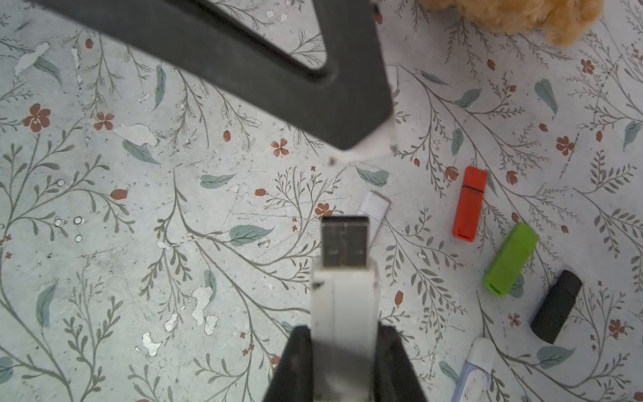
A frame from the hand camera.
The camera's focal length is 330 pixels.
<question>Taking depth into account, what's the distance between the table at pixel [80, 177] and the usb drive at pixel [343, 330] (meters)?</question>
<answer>0.248 meters.</answer>
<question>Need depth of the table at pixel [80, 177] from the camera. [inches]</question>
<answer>9.9 inches.</answer>
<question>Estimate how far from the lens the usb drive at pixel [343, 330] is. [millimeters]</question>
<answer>90 millimeters.</answer>
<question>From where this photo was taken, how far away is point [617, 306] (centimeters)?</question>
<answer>26.5 centimeters.</answer>
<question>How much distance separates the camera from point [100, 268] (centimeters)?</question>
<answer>24.7 centimeters.</answer>
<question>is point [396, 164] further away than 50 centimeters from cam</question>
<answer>No.</answer>
